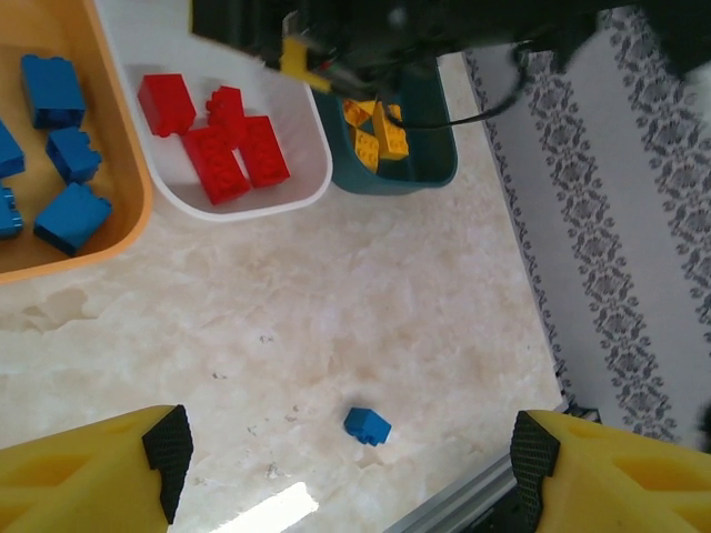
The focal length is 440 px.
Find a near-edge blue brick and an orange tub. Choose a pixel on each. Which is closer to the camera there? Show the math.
Near-edge blue brick: pixel (367, 424), depth ≈ 40.7 cm
Orange tub: pixel (117, 156), depth ≈ 32.2 cm
Depths: 32.2 < 40.7
Closer to the camera: orange tub
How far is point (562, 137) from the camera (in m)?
0.666
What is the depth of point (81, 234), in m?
0.301
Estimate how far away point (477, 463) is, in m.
0.521
